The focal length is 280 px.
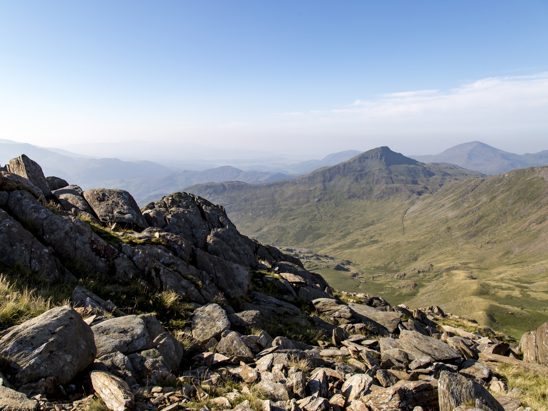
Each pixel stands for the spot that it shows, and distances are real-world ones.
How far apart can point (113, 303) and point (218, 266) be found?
9.84m

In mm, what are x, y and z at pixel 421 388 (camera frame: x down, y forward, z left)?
(6310, 9782, -5071)

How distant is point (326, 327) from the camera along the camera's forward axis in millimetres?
21023

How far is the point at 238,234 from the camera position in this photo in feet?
120

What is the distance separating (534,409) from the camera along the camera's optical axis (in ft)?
32.2

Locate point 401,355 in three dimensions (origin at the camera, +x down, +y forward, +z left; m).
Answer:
(8.49, 16.03, -7.17)

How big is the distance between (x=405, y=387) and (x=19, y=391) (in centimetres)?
1129

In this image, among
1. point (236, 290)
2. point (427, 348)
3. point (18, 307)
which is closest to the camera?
point (18, 307)

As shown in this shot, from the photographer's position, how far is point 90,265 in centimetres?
1541

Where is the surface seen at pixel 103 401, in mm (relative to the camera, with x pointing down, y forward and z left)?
(4990, 6945, 4350)

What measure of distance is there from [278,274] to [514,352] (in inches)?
787

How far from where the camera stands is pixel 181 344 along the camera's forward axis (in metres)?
11.8

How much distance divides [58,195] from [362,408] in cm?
2539

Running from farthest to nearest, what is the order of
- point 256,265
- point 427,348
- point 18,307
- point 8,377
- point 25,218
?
point 256,265, point 427,348, point 25,218, point 18,307, point 8,377

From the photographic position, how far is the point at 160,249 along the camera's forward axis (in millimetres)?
19075

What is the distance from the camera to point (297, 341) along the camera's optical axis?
15.7m

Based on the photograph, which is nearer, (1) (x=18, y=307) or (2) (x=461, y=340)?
(1) (x=18, y=307)

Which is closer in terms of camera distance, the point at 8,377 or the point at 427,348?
the point at 8,377

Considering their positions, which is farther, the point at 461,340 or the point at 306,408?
the point at 461,340

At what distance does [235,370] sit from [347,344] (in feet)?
29.9

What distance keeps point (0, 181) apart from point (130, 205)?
10.8 m

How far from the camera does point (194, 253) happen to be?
22079mm

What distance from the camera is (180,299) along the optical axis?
15.6 metres
